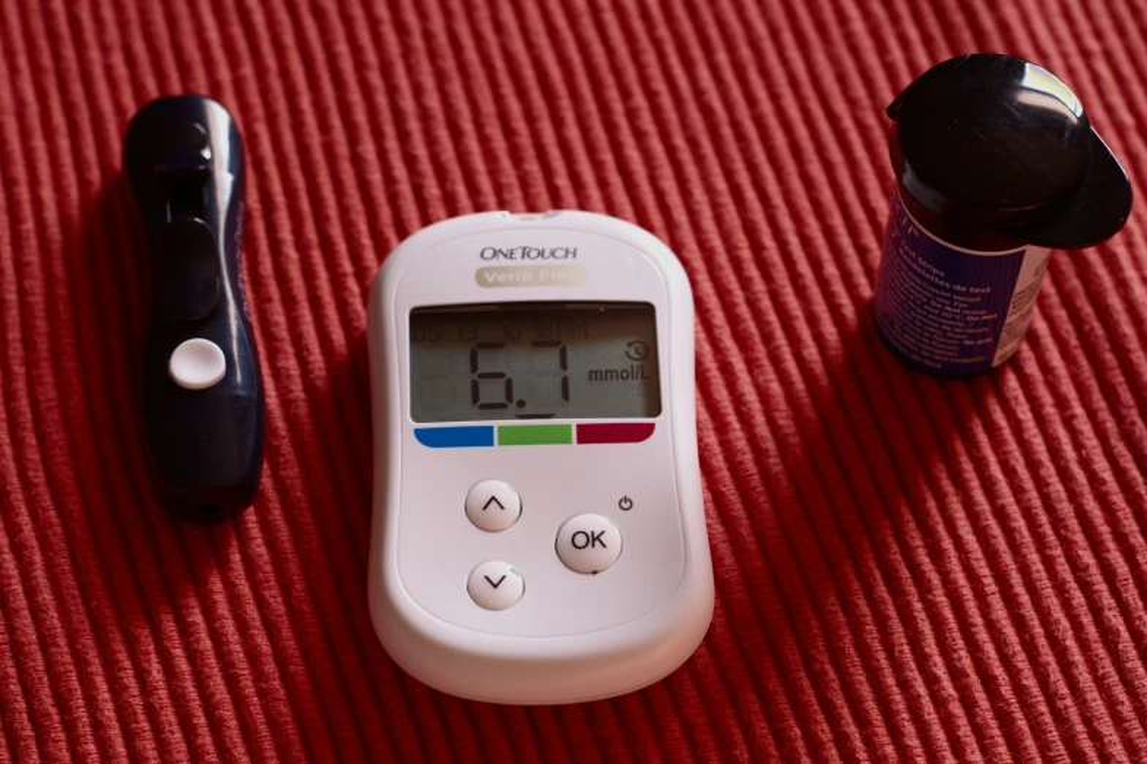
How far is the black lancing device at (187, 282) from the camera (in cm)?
52.8
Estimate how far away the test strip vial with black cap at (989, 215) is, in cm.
49.9
